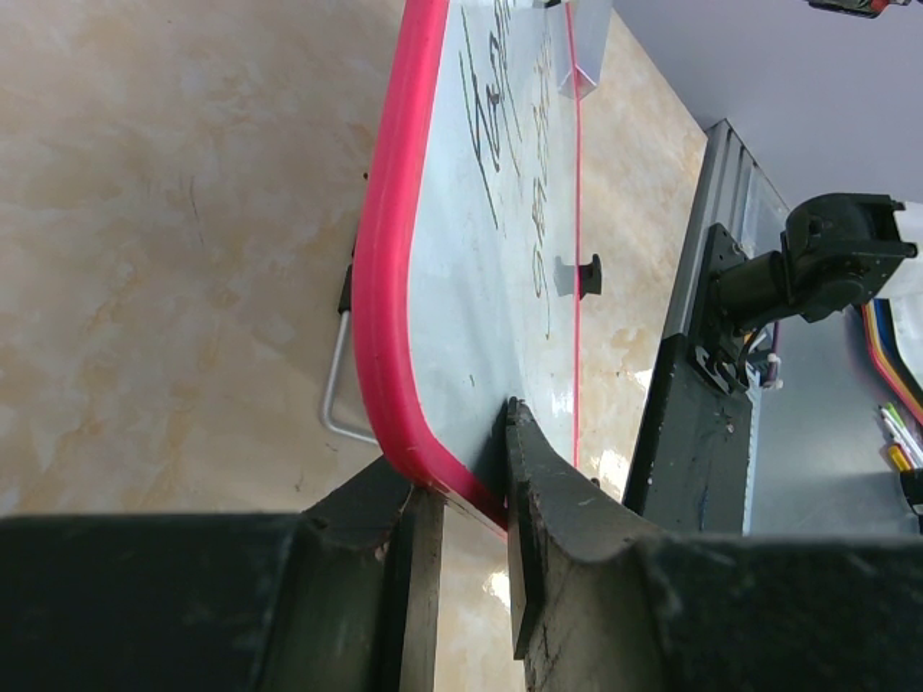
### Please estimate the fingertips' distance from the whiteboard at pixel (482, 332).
4 cm

